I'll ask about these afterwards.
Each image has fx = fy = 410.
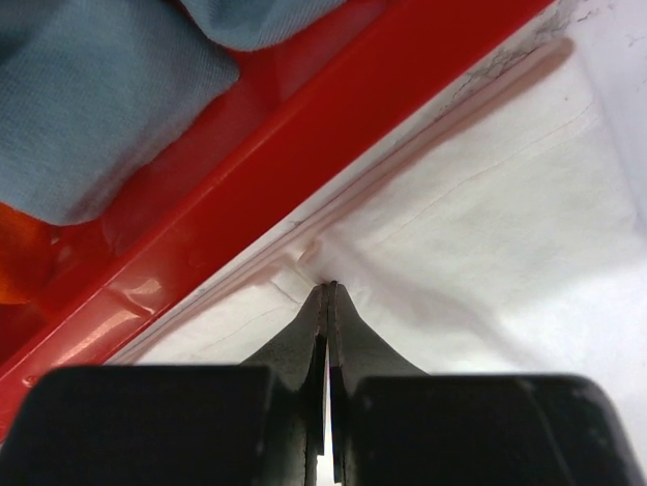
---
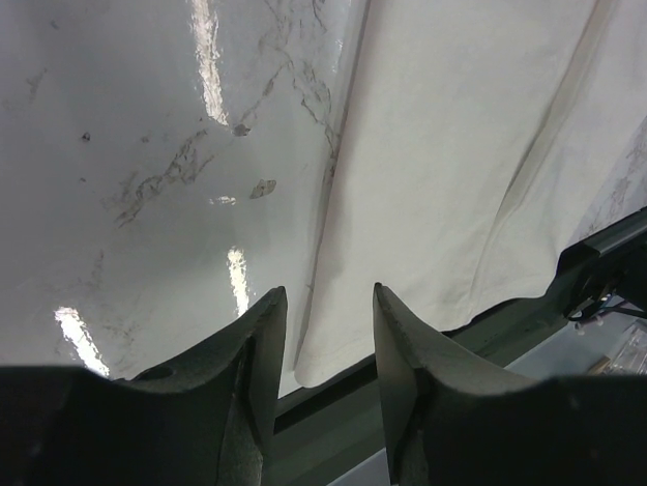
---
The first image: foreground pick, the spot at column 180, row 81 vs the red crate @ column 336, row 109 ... red crate @ column 336, row 109
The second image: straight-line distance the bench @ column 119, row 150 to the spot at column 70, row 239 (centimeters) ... 3
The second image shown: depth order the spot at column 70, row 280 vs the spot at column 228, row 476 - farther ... spot at column 70, row 280
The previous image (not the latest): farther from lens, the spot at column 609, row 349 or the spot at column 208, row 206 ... spot at column 609, row 349
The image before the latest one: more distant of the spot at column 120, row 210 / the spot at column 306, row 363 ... spot at column 120, row 210
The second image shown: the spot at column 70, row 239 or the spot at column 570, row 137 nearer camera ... spot at column 70, row 239
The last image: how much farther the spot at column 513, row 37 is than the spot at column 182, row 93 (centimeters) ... 6
